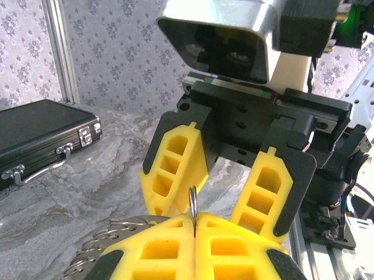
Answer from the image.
Please compare point (278, 186) and point (117, 108) and say which is nearer to the camera.
Point (278, 186) is closer to the camera.

What is the distance between the camera and point (192, 101) (inches)? A rough figure will do.
The depth is 6 inches.

What's the depth to point (221, 154) (inches)? A rough figure will do.
Its depth is about 7 inches.

Is point (2, 211) in front of point (269, 21), as seen from the camera? (Y/N)
N

Depth reading at point (31, 9) (inches)? A rough figure will do.
Point (31, 9) sits about 26 inches away.

Estimate the true distance between point (31, 9) and point (269, 21). [inches] A rough figure will do.
Best guess: 33 inches.

